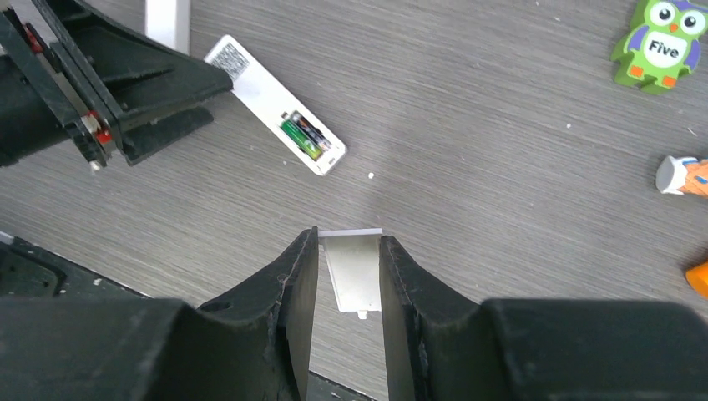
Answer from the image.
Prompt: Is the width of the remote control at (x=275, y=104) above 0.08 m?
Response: No.

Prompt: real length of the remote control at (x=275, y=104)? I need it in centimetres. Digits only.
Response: 15.1

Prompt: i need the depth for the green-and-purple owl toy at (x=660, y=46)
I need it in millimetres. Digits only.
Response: 278

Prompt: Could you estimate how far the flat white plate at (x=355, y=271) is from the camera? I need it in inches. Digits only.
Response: 6.4

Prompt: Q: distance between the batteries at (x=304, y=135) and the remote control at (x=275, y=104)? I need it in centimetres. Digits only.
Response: 3.7

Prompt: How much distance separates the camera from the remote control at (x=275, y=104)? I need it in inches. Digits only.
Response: 12.3

